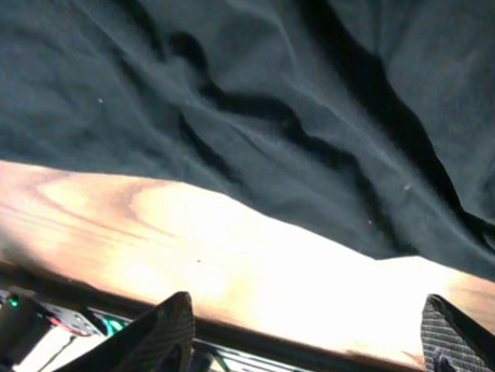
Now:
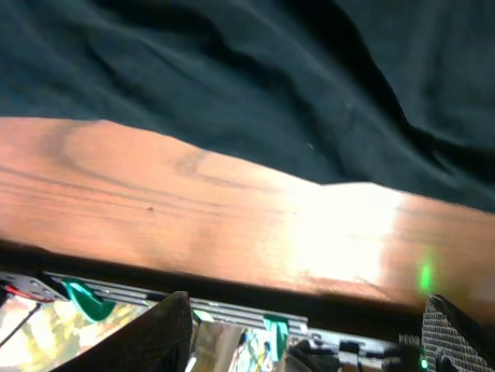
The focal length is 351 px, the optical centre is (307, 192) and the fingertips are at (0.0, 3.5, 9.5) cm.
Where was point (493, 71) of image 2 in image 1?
out of view
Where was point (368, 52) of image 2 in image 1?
[432, 147]
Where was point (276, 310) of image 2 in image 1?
[305, 367]
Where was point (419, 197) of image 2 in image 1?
[465, 275]
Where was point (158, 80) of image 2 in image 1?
[238, 154]
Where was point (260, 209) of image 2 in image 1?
[308, 272]
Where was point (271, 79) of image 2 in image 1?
[339, 161]
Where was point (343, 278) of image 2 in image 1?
[377, 343]
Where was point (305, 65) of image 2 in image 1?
[371, 152]
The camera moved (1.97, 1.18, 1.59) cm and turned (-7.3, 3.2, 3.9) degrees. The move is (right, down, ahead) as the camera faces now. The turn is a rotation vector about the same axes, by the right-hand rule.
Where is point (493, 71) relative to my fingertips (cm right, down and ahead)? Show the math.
In image 1: out of view, so can't triangulate
Depth by eye ≈ 12.4 cm
Right of the camera = (x - centre x) * depth / focal length = (493 - 307) * 12.4 / 351 = 6.6 cm
Down from the camera = (y - centre y) * depth / focal length = (71 - 192) * 12.4 / 351 = -4.3 cm
Offset = (right, down, depth) - fingertips = (6.6, -4.3, 12.4) - (0.0, 3.5, 9.5) = (6.6, -7.8, 2.9) cm
Between the fingers? no
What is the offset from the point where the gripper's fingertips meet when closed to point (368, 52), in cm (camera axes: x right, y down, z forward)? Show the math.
In image 1: (432, 147)
Lens distortion: small
With the camera's turn undone = (432, 147) rotated by (7.3, -3.2, -3.9) degrees = (408, 94)
Parallax in y = 94 - 52 = 42 px
Pixels from centre = 94 - 192 = -98 px
Depth = (focal length * move down - pixels from centre * move ahead) / parallax = (351 * 1.18 - (-98) * 1.59) / 42 = (414.18 - (-155.82)) / 42 = 570 / 42 = 13.6 cm
Right of the camera = (x - centre x) * depth / focal length = (368 - 307) * 13.6 / 351 = 2.4 cm
Down from the camera = (y - centre y) * depth / focal length = (52 - 192) * 13.6 / 351 = -5.4 cm
Offset = (right, down, depth) - fingertips = (2.4, -5.4, 13.6) - (0.0, 3.5, 9.5) = (2.4, -8.9, 4.1) cm
Between the fingers? no
